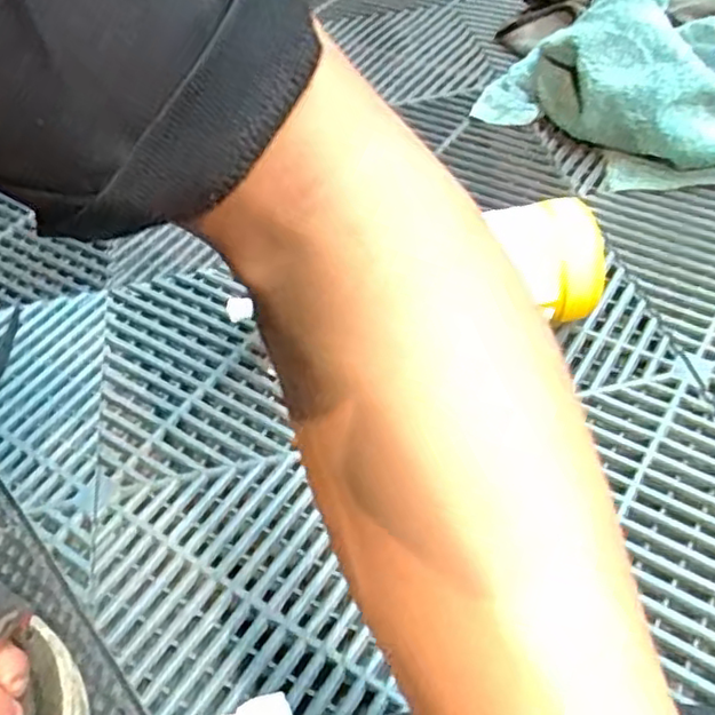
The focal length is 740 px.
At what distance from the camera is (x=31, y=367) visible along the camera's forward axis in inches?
21.91

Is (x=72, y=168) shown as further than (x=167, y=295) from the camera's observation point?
No

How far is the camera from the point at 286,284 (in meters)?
0.20

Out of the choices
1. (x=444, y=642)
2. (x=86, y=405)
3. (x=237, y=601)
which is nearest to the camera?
(x=444, y=642)

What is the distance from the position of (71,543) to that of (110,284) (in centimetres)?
23.0

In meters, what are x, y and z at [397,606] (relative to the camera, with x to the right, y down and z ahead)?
(0.010, 0.060, 0.179)

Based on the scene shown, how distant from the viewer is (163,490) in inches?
18.45

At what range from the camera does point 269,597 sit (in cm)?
42.6

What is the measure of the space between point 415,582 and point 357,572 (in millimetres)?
27

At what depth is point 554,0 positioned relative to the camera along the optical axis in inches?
30.22

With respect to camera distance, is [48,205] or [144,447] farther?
[144,447]

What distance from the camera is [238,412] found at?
1.653ft

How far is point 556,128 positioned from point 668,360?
28.1 cm

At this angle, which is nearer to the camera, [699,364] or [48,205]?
[48,205]

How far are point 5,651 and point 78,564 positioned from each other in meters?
0.08

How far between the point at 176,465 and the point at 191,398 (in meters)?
0.05

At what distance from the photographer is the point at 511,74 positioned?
70.8 centimetres

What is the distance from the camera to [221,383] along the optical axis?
0.52 metres

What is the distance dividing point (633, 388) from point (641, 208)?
0.639 feet

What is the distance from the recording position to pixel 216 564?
17.31 inches

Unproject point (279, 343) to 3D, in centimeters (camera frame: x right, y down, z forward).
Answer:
(-2.2, -0.4, 20.8)

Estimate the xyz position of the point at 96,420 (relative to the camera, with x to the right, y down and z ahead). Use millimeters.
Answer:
(-180, 44, 511)

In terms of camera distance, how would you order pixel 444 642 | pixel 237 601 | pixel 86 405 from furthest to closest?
pixel 86 405, pixel 237 601, pixel 444 642
